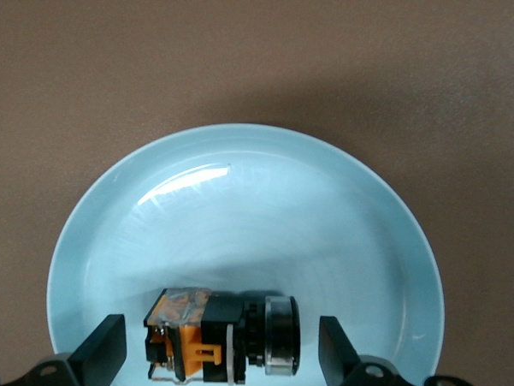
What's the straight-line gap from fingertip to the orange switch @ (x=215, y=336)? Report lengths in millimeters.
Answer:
28 mm
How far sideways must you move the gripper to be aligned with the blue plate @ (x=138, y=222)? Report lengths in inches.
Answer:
1.6 in left
